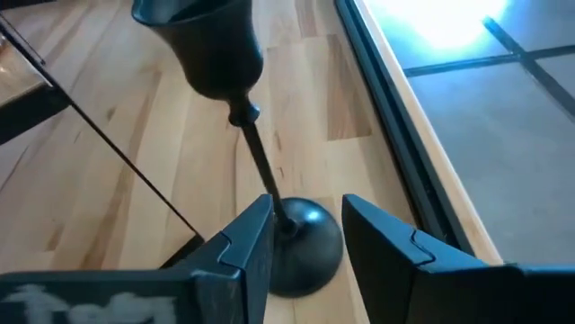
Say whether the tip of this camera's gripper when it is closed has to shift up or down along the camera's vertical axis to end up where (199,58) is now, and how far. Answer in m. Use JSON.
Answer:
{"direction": "up", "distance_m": 0.044}

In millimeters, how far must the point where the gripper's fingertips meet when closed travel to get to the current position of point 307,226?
90

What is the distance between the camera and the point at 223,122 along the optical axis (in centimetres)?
29.4

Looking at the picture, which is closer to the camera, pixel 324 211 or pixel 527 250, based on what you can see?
pixel 324 211

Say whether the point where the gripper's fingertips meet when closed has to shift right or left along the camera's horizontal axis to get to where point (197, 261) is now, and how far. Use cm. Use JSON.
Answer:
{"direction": "left", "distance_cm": 2.9}

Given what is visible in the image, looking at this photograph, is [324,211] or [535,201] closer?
[324,211]

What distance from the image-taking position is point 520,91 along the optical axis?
144.1cm

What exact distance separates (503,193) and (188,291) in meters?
1.378

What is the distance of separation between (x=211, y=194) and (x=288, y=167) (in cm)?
6.8

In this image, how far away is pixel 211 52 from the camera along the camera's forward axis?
0.238 ft

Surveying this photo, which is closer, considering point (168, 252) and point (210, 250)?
point (210, 250)

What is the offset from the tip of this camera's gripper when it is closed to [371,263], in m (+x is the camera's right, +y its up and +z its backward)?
(0.013, -0.010, 0.027)

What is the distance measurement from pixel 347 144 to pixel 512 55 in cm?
190.3

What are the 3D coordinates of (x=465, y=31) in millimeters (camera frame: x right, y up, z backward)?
(1113, 795, -1806)

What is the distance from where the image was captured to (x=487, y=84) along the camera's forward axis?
1501 millimetres

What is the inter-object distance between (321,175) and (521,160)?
134.0 cm

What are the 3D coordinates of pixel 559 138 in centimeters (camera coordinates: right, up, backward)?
(116.7, 9.5, -124.5)

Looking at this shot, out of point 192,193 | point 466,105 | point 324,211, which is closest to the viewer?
point 324,211

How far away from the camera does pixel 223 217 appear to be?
0.227m

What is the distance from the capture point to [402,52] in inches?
69.25

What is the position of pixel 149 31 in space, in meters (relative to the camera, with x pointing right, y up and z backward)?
(-0.205, 0.192, -0.438)

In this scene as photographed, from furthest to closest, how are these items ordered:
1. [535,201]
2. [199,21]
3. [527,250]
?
[535,201]
[527,250]
[199,21]

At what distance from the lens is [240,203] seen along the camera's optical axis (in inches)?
9.18

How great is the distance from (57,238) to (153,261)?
9.0 centimetres

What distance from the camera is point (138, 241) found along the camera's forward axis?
0.223m

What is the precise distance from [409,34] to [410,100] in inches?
74.46

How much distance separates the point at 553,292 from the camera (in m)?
0.036
